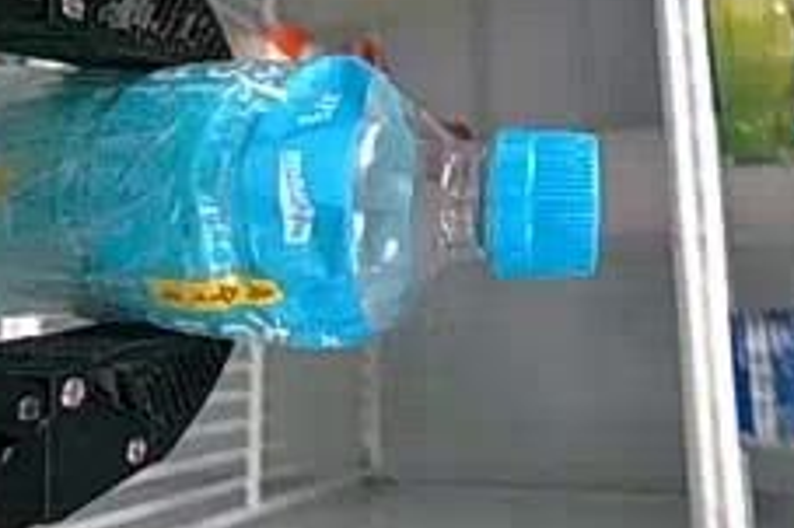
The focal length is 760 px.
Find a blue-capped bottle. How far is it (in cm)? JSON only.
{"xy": [239, 201], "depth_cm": 13.9}
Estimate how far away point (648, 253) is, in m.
0.582
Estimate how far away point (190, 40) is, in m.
0.164
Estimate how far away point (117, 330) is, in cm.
15.2
